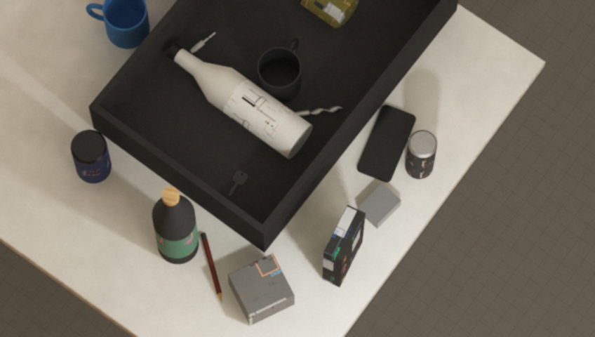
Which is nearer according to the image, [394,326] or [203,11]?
[203,11]

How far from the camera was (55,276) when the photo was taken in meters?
4.296

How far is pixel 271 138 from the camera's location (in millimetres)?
4316

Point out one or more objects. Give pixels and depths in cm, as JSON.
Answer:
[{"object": "key", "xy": [238, 180], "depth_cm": 434.8}, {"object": "box", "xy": [343, 246], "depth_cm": 412.7}]

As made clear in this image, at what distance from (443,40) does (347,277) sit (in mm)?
499

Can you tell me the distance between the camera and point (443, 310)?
494.6cm

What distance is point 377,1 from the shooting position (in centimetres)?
446.4

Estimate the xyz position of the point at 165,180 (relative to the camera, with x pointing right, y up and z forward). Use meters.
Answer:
(-0.243, -0.023, 4.352)

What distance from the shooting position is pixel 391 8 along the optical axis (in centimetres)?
446.0

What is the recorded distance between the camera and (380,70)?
442.0cm

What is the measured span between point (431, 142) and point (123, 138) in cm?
56.2

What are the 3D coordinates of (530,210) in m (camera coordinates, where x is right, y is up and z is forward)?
(0.497, -0.089, 5.016)

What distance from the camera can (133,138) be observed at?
425.3cm

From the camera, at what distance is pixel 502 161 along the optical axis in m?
5.050

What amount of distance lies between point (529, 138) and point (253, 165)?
3.002ft

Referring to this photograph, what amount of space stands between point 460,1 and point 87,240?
1233 millimetres
